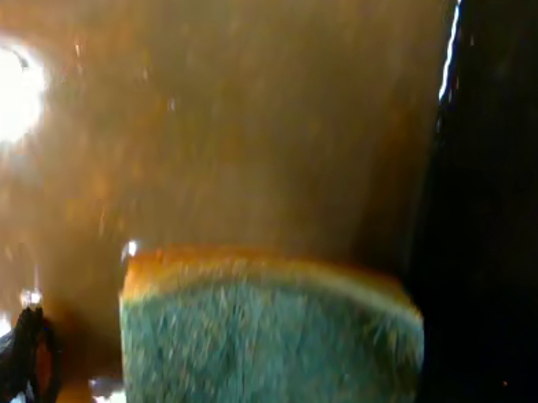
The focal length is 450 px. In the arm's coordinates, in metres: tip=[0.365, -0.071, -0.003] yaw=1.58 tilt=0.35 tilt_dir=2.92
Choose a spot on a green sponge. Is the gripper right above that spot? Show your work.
Green sponge: pixel (268, 340)
Spot straight below the gripper: (217, 341)
Gap right in the image ≈ 0.008 m
Gap up in the image ≈ 0.006 m
Image right, in the arm's axes = (cos(yaw), sin(yaw)) = (cos(1.58), sin(1.58)) = (-0.009, 1.000)
Image up, in the arm's axes = (-sin(yaw), cos(yaw)) = (-1.000, -0.009)
Move = gap right × image right + gap up × image up = 0.008 × (-0.009, 1.000) + 0.006 × (-1.000, -0.009) = (-0.006, 0.008) m
Goal = tip + move = (0.365, -0.071) + (-0.006, 0.008) = (0.359, -0.063) m
Distance to move = √((-0.006)² + 0.008²) = 0.010 m
Lined up (within 0.02 m)? 0.010 < 0.02, so yes
